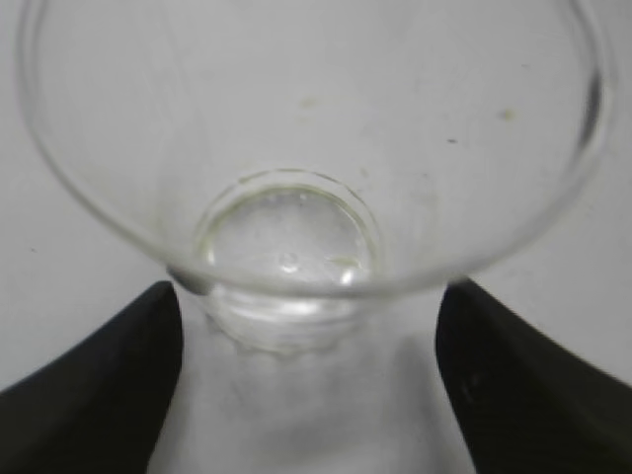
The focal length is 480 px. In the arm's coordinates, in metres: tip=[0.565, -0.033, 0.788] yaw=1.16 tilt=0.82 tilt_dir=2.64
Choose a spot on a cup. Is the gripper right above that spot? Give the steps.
Cup: pixel (296, 237)
Going straight down, the gripper lands at: (307, 331)
Error right in the picture ≈ -0.003 m
Error up in the picture ≈ 0.029 m
Picture right, in the arm's axes = (cos(yaw), sin(yaw)) = (cos(1.16), sin(1.16)) = (0.399, 0.917)
Picture up, in the arm's axes = (-sin(yaw), cos(yaw)) = (-0.917, 0.399)
Move = error right · picture right + error up · picture up = -0.003 · (0.399, 0.917) + 0.029 · (-0.917, 0.399) = (-0.028, 0.009) m
New position = tip + move = (0.565, -0.033) + (-0.028, 0.009) = (0.537, -0.024) m
Length of the move = √((-0.028)² + 0.009²) = 0.029 m
Lined up (within 0.02 m)? 0.029 ≥ 0.02, so no
